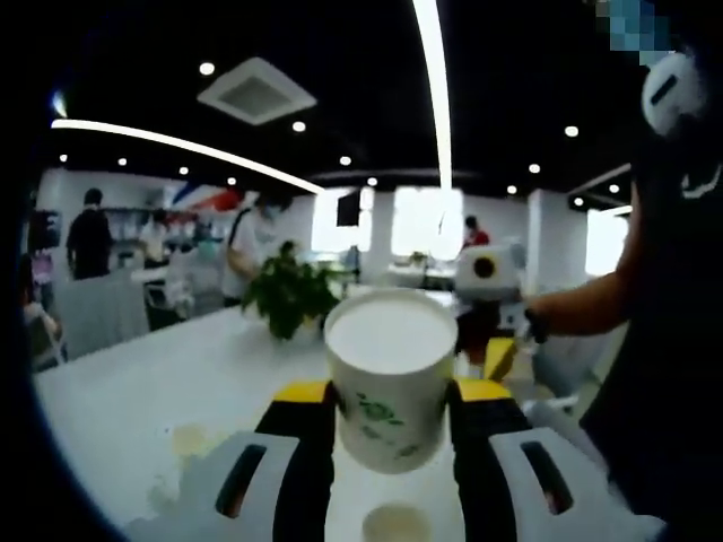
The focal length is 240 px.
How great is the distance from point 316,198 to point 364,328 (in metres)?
6.38

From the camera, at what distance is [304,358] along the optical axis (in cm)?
71.4

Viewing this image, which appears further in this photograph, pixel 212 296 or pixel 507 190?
pixel 507 190

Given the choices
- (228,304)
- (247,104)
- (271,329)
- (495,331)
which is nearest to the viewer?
(495,331)

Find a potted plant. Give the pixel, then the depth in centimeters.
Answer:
(288, 296), 66.8 centimeters

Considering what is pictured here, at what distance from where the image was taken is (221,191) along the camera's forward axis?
4.31 m

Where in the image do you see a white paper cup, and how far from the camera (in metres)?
(390,378), 0.076 metres

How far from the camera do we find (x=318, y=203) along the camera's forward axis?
5859 millimetres

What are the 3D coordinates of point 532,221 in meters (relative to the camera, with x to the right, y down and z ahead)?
(3.016, -1.147, 4.214)

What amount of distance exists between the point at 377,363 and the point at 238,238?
153.2 centimetres

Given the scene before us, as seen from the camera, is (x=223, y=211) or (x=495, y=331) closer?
(x=495, y=331)

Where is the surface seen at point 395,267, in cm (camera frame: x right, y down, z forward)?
(16.0, -16.9, 383.0)

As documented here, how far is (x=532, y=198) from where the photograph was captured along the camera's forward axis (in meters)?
4.16

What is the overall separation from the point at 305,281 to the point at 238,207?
17.296 feet

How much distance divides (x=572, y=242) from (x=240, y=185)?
7.40 meters

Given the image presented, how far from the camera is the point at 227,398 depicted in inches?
17.23

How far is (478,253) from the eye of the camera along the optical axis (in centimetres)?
24.9

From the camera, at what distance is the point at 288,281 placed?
2.335ft

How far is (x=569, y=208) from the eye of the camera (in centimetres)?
363.6
